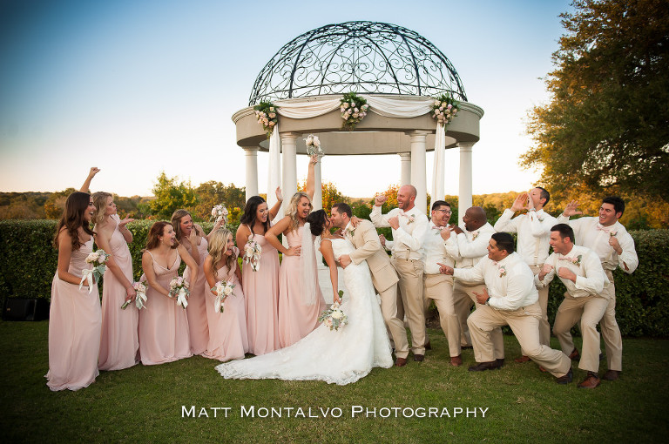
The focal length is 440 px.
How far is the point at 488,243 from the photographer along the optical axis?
561 centimetres

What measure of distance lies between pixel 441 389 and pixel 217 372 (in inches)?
104

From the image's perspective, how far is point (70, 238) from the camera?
16.2 feet

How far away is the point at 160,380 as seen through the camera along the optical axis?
514 centimetres

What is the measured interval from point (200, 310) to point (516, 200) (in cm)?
458

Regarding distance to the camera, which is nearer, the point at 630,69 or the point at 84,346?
the point at 84,346

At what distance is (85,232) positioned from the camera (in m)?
5.12

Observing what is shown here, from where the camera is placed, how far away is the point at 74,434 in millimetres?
3949

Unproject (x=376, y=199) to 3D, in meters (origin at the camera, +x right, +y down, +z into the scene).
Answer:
(0.60, -0.32, 6.26)

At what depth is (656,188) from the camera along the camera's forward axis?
17.0 meters

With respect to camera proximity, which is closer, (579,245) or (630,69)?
(579,245)

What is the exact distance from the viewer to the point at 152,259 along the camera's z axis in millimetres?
5641

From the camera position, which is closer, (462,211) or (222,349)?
(222,349)

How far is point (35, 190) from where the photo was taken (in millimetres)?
20156

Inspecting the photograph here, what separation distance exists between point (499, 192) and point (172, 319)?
159ft

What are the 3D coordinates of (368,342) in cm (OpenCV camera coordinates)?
(41, 145, 530)

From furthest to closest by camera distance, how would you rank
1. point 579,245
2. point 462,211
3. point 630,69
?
1. point 630,69
2. point 462,211
3. point 579,245

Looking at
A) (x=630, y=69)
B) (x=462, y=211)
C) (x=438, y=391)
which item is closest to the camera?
(x=438, y=391)

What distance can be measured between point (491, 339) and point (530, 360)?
2.14 ft

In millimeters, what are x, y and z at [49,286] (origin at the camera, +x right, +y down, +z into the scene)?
(-5610, 1276, 8672)

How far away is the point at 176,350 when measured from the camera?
5934 millimetres

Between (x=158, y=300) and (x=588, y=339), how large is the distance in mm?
5215

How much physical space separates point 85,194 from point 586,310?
19.2 feet
